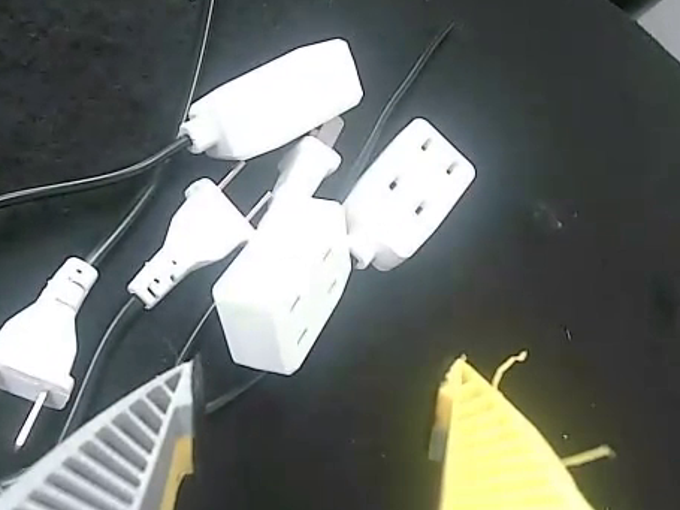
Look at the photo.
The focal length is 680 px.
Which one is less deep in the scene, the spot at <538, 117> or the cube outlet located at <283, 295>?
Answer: cube outlet located at <283, 295>
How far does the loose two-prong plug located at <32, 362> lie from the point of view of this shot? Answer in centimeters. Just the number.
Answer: 15.8
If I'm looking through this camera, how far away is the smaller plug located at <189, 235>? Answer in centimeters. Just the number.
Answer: 19.2
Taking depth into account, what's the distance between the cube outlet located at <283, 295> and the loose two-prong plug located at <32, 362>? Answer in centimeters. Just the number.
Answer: 6.4
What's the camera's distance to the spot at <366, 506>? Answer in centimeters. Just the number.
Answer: 19.8
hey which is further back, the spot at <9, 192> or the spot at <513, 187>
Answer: spot at <513, 187>
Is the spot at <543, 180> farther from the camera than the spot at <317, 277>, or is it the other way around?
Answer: spot at <543, 180>
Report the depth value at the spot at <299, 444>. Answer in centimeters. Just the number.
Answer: 19.5
